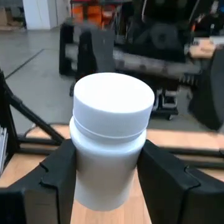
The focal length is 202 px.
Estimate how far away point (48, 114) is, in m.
2.567
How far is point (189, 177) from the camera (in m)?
0.064
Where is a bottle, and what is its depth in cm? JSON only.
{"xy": [111, 140], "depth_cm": 8.7}
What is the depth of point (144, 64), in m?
0.195
